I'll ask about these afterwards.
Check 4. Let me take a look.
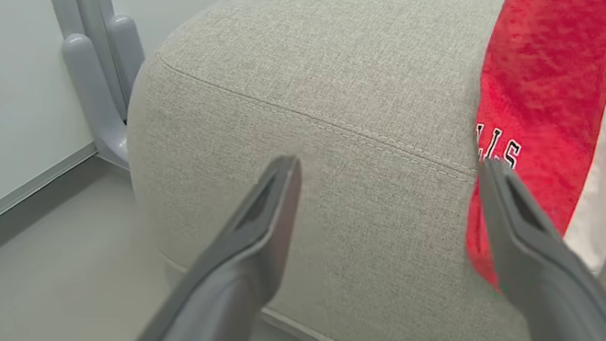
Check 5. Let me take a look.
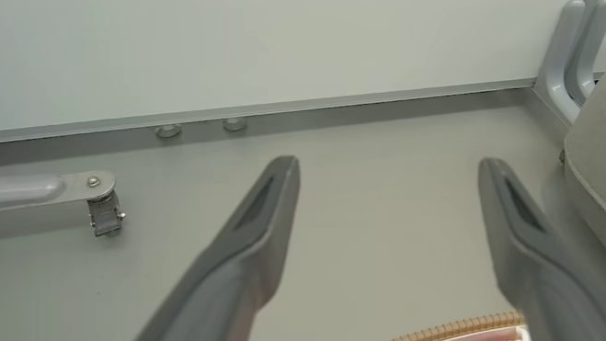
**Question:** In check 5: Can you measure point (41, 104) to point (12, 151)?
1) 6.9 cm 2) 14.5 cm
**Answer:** 2)

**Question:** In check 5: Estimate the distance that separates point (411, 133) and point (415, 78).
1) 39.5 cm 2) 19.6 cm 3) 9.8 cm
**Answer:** 3)

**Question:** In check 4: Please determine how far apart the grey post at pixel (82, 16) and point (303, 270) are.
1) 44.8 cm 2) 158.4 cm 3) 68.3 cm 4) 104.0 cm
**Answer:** 1)

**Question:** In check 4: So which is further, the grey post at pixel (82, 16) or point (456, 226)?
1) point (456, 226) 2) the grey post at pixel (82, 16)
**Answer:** 2)

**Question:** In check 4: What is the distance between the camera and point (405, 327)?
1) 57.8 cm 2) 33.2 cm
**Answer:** 2)

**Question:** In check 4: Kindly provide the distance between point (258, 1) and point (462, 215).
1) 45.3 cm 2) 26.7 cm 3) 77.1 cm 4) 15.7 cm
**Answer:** 2)

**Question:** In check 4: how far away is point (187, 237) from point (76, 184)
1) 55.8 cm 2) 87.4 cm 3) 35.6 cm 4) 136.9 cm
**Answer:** 3)

